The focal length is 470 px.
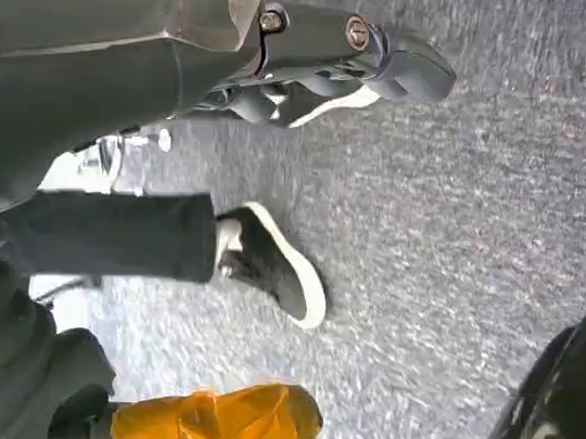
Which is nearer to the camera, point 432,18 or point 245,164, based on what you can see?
point 432,18

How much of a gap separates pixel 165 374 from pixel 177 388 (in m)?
0.06

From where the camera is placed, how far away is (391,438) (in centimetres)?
76.3

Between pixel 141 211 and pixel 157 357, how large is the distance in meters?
0.66

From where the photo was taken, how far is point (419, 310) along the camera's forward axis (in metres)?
0.69

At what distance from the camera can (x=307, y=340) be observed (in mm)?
877

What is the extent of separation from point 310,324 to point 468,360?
0.915ft

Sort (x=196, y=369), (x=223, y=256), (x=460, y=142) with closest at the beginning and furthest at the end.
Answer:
(x=460, y=142), (x=223, y=256), (x=196, y=369)

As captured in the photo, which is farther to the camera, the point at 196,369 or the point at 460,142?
the point at 196,369

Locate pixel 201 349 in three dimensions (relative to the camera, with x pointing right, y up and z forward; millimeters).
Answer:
(-216, -311, 1141)

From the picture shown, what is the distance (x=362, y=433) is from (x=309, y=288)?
270mm

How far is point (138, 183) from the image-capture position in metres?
1.25

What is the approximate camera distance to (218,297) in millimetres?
1059

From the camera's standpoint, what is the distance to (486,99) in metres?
0.58

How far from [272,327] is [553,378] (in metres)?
0.89

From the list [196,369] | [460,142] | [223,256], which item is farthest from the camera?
[196,369]

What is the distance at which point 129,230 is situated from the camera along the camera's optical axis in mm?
772

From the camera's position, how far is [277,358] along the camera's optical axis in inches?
37.26

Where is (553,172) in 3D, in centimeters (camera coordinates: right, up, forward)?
(31.4, 5.6, 53.1)

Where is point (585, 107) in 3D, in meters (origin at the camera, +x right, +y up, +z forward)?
(0.333, 0.127, 0.497)

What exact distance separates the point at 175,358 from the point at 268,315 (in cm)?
41.2

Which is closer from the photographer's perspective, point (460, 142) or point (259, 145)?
point (460, 142)

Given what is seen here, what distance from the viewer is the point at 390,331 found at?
0.74 meters
